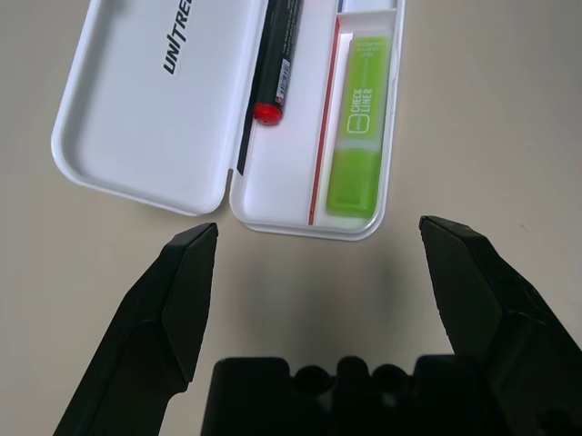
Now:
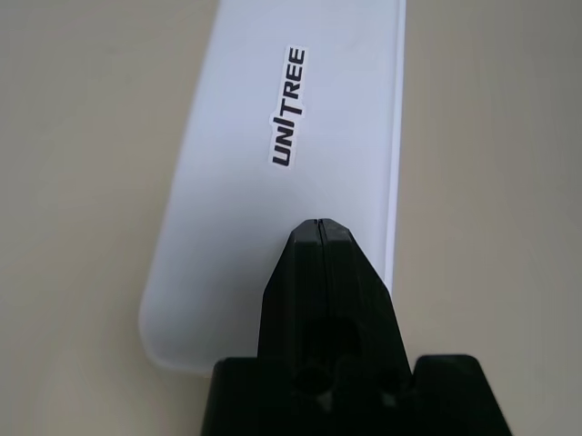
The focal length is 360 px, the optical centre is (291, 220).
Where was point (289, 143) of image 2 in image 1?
[175, 53]
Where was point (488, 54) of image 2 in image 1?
out of view
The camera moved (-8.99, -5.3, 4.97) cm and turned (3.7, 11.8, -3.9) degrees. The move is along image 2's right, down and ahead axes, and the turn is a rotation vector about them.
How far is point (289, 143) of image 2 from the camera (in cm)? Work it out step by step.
Match in image 1: (175, 53)
Lens distortion: small
With the camera's turn undone = (175, 53) rotated by (-3.7, -11.8, 3.9) degrees = (103, 57)
Parallax in x = 103 - 289 = -186 px
Pixels from centre = 103 - 291 = -188 px
Depth = (focal length · move right - pixels from centre · move ahead) / parallax = (360 · (-8.99) - (-188) · 4.97) / (-186) = (-3236.4 - (-934.36)) / (-186) = -2302.04 / (-186) = 12.4 cm
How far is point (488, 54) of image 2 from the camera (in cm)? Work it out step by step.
Match in image 1: out of view, so can't triangulate
Depth ≈ 20.1 cm
